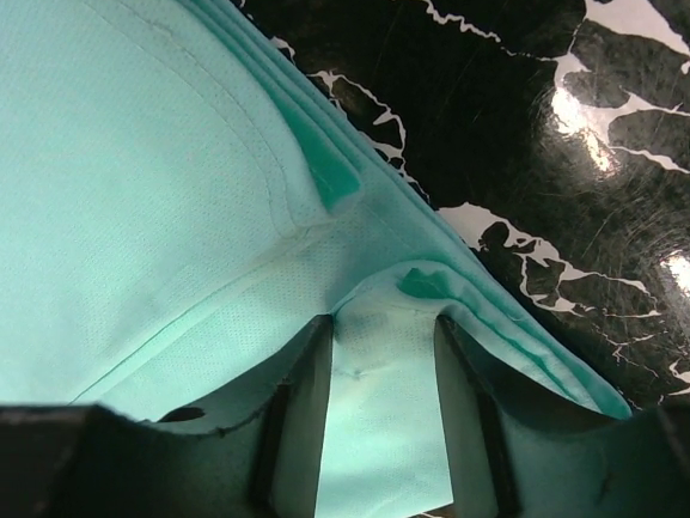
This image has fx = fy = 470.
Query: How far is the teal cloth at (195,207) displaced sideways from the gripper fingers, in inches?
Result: left by 2.0 in
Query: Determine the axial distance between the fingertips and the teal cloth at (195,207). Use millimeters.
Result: approx. 16 mm
